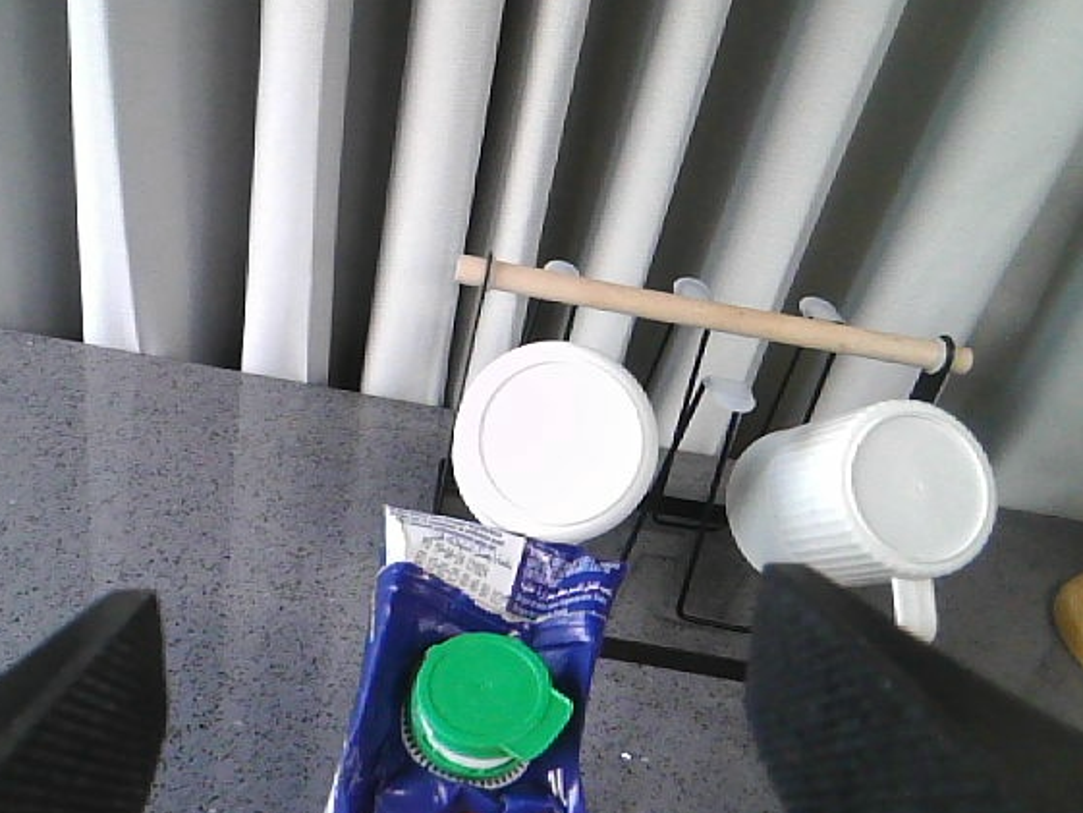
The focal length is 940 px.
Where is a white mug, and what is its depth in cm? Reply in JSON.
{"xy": [869, 497], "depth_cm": 39.6}
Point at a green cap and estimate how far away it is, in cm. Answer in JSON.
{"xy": [487, 715], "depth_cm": 21.1}
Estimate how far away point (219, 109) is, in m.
0.569
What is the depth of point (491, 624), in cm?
23.7
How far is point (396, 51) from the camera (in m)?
0.541
